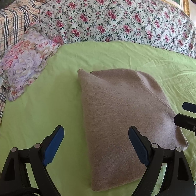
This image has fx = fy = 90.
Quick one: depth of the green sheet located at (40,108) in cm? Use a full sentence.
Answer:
The z-distance from the camera to the green sheet located at (40,108) is 25.2cm.
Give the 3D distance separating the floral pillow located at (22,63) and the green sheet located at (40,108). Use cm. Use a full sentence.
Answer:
The vector from the floral pillow located at (22,63) to the green sheet located at (40,108) has a length of 26.0cm.
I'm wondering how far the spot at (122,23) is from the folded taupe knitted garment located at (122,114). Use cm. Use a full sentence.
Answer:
In the real scene, the folded taupe knitted garment located at (122,114) and the spot at (122,23) are separated by 49.2cm, point to point.
